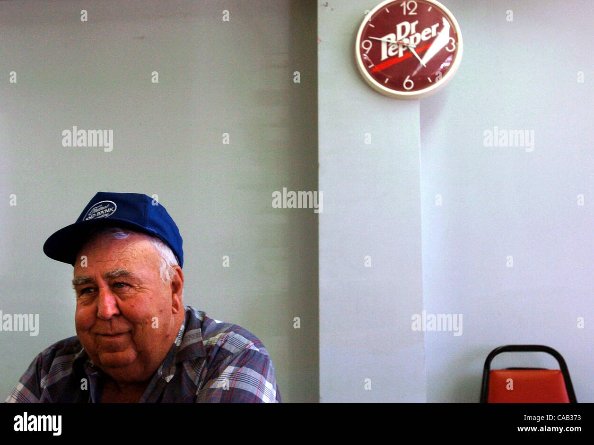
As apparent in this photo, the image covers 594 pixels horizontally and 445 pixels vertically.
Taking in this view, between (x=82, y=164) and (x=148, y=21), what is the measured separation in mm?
882

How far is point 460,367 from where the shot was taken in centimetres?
249

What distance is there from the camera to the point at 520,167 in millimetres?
2581

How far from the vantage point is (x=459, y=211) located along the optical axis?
8.44 ft

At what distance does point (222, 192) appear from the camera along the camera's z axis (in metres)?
2.62

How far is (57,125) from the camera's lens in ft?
8.83

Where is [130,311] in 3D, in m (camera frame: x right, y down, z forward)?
(-0.38, 0.20, 1.12)

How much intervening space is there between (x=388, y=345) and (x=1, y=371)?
2.03 m

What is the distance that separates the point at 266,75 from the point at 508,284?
67.2 inches

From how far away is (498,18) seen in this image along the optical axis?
8.64ft

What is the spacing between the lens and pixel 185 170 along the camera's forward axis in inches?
104

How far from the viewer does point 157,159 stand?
2.65m

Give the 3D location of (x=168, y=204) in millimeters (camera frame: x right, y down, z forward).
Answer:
(-695, -96, 2614)

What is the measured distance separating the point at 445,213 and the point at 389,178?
408mm

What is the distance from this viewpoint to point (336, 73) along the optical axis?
8.03ft

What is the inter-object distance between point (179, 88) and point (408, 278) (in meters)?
1.60

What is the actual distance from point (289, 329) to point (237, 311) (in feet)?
0.95

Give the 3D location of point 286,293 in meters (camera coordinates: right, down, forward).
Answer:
(-0.05, 0.37, 2.55)
